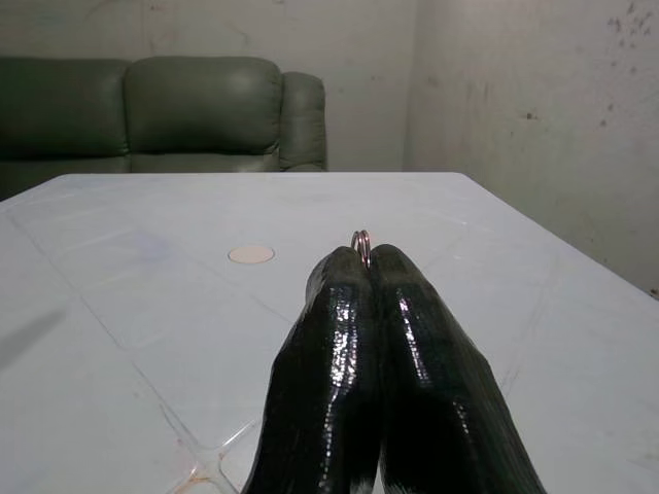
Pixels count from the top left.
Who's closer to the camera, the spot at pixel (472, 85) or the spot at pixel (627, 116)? The spot at pixel (627, 116).
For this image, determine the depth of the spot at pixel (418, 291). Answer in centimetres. 7.2 centimetres.
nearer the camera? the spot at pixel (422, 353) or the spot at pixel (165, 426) The spot at pixel (422, 353).
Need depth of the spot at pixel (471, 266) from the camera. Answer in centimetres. 45.0 centimetres.
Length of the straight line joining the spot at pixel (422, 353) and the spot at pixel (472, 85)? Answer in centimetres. 116.4 centimetres.
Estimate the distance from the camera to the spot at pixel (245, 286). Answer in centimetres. 39.5 centimetres.
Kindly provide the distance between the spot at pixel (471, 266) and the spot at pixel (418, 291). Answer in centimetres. 40.2 centimetres.
